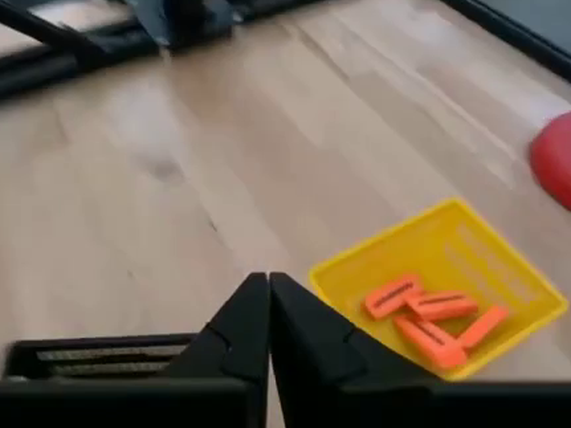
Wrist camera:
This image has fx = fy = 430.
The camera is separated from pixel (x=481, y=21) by 639 millimeters.
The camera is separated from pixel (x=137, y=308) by 357 millimeters.
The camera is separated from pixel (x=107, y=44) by 531 millimeters.
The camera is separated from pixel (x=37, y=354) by 281 millimeters.
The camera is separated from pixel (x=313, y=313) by 82 millimeters.
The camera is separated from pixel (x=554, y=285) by 406 millimeters.
